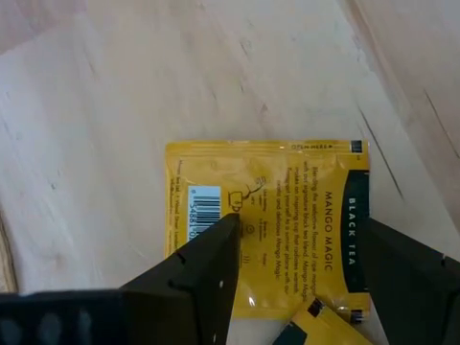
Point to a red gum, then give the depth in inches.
This image doesn't seem to have a red gum in it.
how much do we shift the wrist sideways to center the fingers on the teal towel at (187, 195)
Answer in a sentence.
I don't see the teal towel anywhere in the frame.
